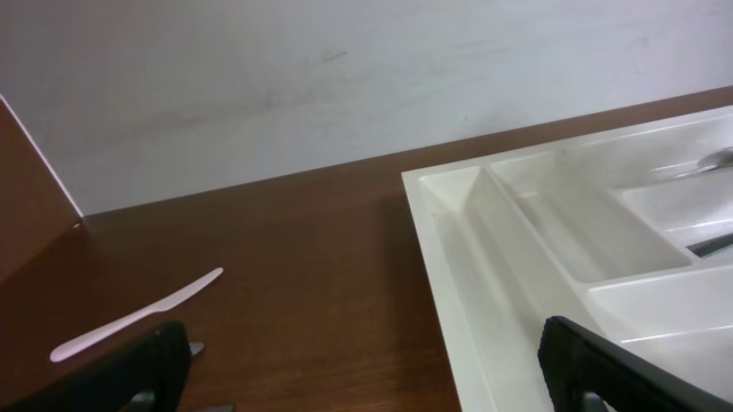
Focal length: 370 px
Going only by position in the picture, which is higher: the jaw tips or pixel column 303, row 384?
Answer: the jaw tips
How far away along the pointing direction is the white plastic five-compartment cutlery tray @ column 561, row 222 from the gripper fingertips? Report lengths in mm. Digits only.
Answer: 262
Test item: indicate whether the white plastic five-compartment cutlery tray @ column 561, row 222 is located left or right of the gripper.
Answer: right
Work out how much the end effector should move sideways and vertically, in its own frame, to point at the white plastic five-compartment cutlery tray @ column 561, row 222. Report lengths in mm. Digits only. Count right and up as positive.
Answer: (198, -108)
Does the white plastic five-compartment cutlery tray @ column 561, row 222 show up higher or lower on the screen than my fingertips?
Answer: higher
